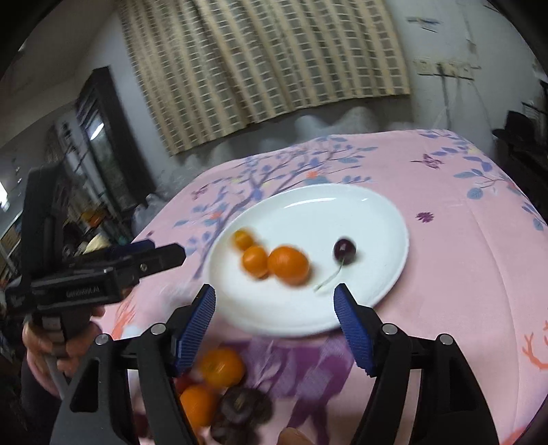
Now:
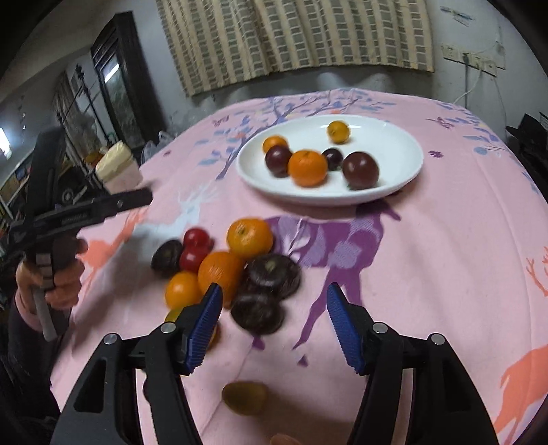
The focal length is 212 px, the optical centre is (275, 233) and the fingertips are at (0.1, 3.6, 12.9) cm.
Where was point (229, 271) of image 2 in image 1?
[202, 409]
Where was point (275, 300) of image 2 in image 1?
[245, 431]
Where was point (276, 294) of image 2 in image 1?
[245, 428]
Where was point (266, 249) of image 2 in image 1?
[236, 383]
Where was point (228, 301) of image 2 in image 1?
[207, 428]
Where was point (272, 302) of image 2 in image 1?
[243, 434]
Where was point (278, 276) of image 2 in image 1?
[247, 412]
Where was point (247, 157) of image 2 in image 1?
[219, 256]
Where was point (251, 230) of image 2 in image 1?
[221, 365]
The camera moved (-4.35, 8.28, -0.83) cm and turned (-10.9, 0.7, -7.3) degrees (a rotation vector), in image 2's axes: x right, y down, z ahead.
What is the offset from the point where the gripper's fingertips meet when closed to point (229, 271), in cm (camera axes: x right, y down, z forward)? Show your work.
Match in image 1: (202, 409)
Lens distortion: too large to triangulate
Depth by eye ≈ 15.2 cm
Right of the camera = (x − centre x) × depth ÷ focal length = (229 − 275) × 15.2 ÷ 212 = -3.3 cm
Down from the camera = (y − centre y) × depth ÷ focal length = (271 − 233) × 15.2 ÷ 212 = 2.7 cm
Offset = (right, down, depth) − fingertips = (-3.3, 2.7, 15.2) − (0.1, 3.6, 12.9) = (-3.4, -0.9, 2.3) cm
Would the fingertips close on that exact spot? no
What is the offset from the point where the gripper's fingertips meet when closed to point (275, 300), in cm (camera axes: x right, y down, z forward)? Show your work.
Match in image 1: (245, 431)
Lens distortion: too large to triangulate
Depth by eye ≈ 14.2 cm
Right of the camera ≈ 0.0 cm
Down from the camera ≈ 4.7 cm
Offset = (right, down, depth) − fingertips = (0.0, 4.7, 14.2) − (0.1, 3.6, 12.9) = (-0.1, 1.1, 1.3) cm
Would the fingertips close on that exact spot? maybe
